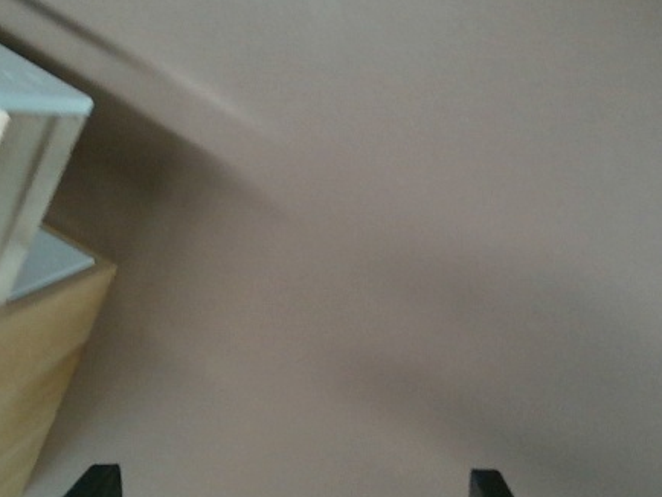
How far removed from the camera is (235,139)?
428mm

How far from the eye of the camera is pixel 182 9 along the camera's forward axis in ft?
1.358

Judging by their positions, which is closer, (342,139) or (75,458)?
(342,139)

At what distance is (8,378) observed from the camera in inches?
15.13

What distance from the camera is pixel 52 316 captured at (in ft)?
1.322

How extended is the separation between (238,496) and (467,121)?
35.6cm

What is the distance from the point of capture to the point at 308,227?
43.4cm

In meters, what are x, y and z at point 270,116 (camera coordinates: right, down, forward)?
(-0.042, -0.093, 0.420)

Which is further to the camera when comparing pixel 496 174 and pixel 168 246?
pixel 168 246

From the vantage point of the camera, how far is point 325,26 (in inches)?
15.80

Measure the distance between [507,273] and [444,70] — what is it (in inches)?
5.79

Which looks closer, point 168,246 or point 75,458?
point 168,246

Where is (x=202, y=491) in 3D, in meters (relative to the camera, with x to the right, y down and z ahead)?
(-0.110, 0.209, 0.500)

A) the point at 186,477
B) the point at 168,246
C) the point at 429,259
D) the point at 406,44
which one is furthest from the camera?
the point at 186,477

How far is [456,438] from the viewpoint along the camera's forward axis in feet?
1.484

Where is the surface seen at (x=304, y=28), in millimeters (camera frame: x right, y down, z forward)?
(-18, -149, 404)

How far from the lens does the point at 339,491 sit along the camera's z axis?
479 millimetres

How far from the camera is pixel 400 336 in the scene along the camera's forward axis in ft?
1.448

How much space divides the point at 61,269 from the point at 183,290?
88 millimetres

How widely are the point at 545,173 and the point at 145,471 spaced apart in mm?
405

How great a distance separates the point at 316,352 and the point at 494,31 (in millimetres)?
261

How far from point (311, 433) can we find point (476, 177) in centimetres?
23.8

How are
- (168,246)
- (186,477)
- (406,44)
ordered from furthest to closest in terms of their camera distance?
(186,477)
(168,246)
(406,44)
